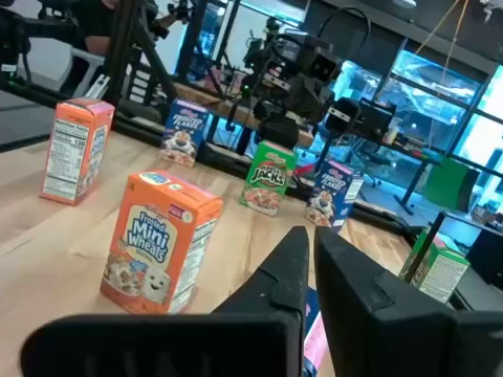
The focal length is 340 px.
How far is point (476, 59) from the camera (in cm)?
434.2
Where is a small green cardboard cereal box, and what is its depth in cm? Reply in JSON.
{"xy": [274, 162], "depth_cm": 60.0}
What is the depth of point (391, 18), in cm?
435.1
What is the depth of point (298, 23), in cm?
435.6
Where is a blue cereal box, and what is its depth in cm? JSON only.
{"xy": [340, 182], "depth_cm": 63.4}
